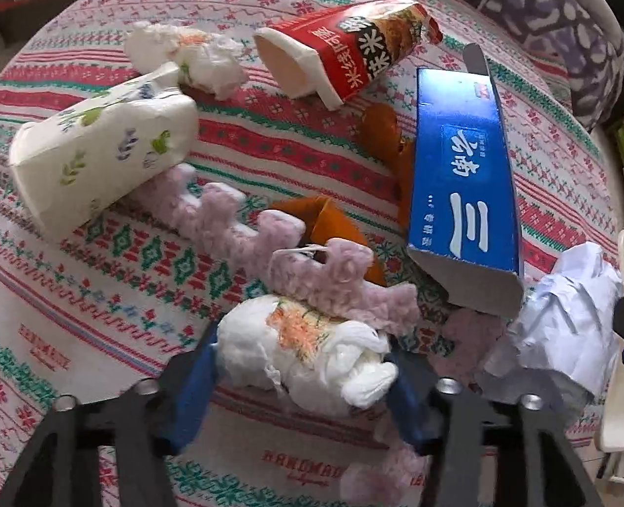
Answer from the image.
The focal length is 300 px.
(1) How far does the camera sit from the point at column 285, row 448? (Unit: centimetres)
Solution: Approximately 11.1 centimetres
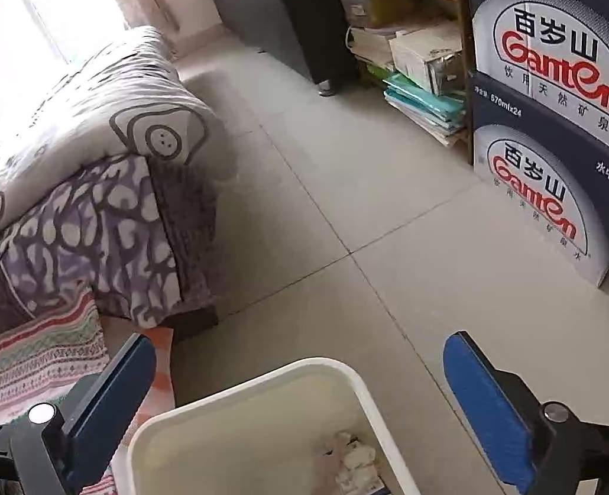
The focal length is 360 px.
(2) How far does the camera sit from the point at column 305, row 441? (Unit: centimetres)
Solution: Approximately 39.8 centimetres
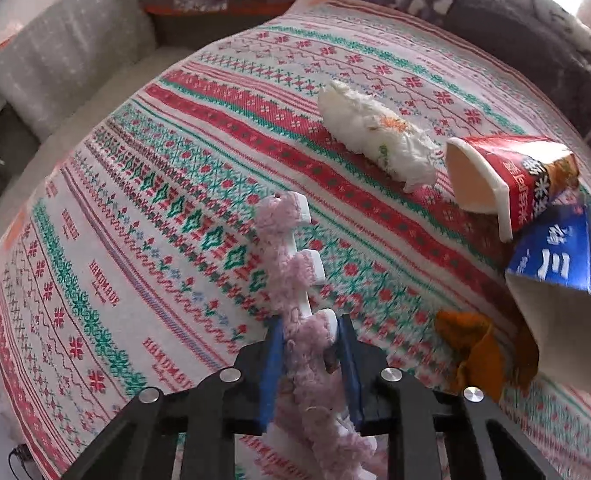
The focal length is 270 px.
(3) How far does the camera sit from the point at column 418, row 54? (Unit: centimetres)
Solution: Approximately 20.7 centimetres
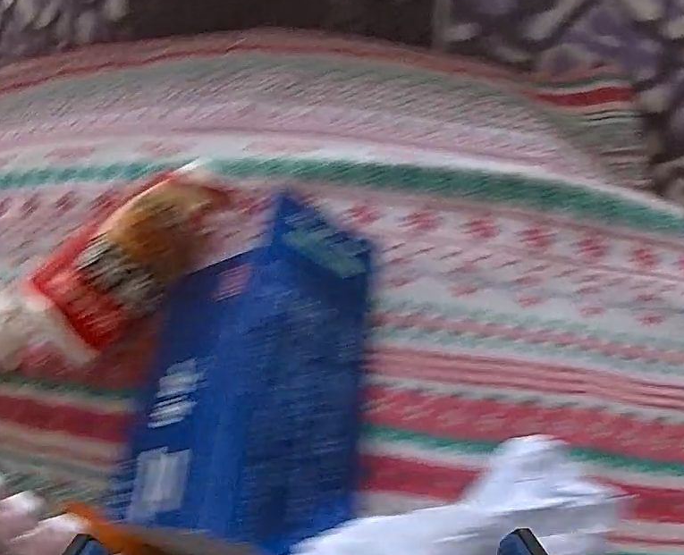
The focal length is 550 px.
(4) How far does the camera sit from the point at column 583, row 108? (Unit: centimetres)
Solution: Approximately 36.7 centimetres
